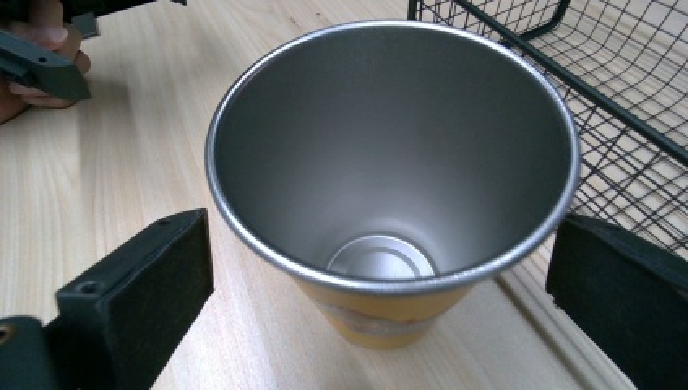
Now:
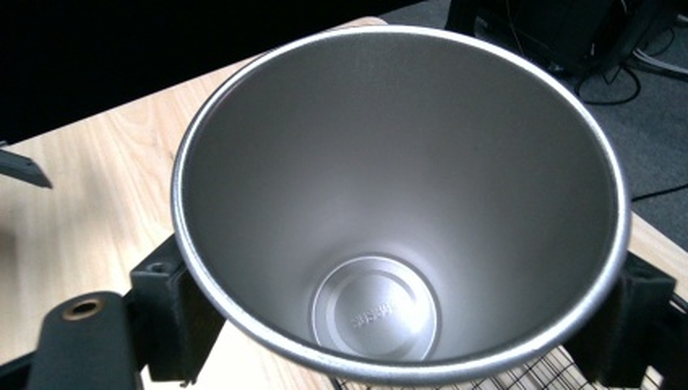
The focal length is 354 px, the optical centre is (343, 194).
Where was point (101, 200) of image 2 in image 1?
[218, 58]
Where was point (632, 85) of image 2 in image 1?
out of view
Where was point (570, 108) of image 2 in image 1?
moved
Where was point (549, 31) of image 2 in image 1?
out of view
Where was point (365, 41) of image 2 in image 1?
moved
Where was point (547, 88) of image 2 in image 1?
moved
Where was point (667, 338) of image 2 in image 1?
on the gripper
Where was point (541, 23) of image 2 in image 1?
out of view
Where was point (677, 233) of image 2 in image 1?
out of view
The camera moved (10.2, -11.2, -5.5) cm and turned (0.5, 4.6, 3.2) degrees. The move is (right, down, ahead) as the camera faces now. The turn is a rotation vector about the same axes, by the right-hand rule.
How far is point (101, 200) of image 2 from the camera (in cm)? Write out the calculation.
Match in image 1: (218, 58)
Lens distortion: small
Corrected for the turn = (218, 58) rotated by (-0.5, -4.6, -3.2) degrees = (178, 65)
Disparity in y = 65 - 200 = -135 px
Pixels from centre = 65 - 194 = -129 px
Depth = (focal length × move down - pixels from centre × move ahead) / disparity = (354 × (-11.2) - (-129) × (-5.5)) / (-135) = (-3964.8 - 709.5) / (-135) = -4674.3 / (-135) = 34.6 cm
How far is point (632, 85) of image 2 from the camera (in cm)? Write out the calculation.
Match in image 1: out of view, so can't triangulate
Depth by eye ≈ 140.6 cm
